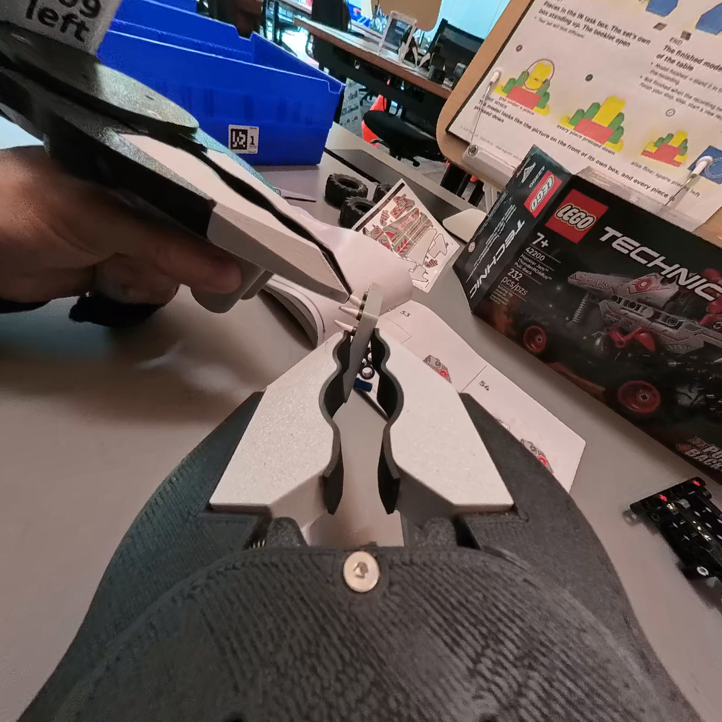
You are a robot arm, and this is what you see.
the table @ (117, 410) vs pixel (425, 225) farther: pixel (425, 225)
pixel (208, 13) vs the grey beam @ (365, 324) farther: pixel (208, 13)
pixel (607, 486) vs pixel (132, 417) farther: pixel (607, 486)
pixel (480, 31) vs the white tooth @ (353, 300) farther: pixel (480, 31)
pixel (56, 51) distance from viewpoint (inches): 5
